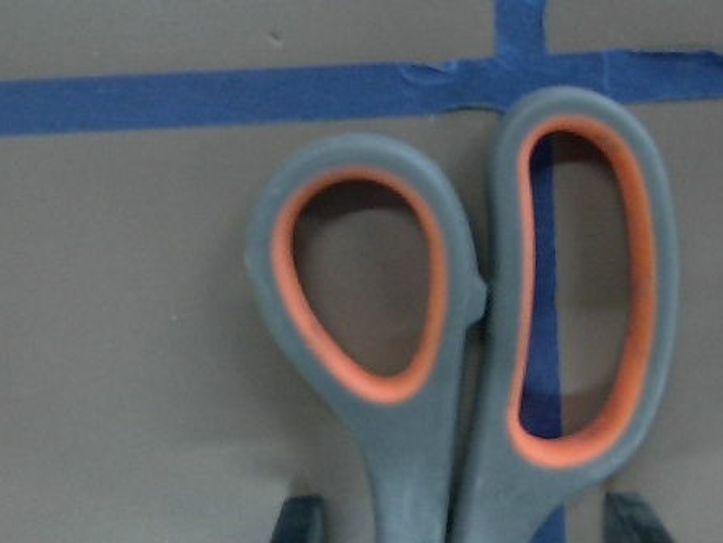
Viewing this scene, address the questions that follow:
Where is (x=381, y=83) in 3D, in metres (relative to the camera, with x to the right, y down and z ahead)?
(0.004, -0.035, 0.140)

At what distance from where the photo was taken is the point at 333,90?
0.461ft

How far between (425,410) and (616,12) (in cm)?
8.2

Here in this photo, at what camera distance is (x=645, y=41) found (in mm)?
139

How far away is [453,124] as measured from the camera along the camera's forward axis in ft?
0.464

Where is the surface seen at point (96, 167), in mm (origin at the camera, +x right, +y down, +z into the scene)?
(-49, -19, 143)

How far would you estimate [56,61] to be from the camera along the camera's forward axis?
0.141 meters

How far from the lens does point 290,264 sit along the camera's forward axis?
14.2cm

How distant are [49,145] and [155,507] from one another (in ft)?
0.237

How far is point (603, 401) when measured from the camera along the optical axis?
0.483ft

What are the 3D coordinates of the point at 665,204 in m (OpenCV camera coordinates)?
(0.058, -0.013, 0.141)

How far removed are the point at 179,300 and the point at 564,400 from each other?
0.077 m

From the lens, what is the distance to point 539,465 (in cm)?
13.9

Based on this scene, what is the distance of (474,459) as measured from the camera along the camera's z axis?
0.459 ft

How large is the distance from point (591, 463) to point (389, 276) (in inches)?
2.05

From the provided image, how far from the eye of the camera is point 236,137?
142 mm

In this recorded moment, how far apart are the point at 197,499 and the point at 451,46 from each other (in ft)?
0.329
